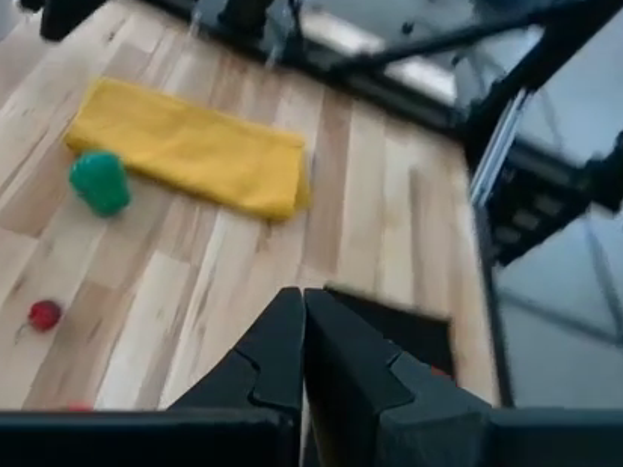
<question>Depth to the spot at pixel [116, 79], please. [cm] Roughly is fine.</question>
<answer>It's about 52 cm away.</answer>
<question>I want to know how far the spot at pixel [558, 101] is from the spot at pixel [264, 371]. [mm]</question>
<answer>I get 3619 mm.</answer>
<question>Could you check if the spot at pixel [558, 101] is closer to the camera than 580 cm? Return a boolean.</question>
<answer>true</answer>
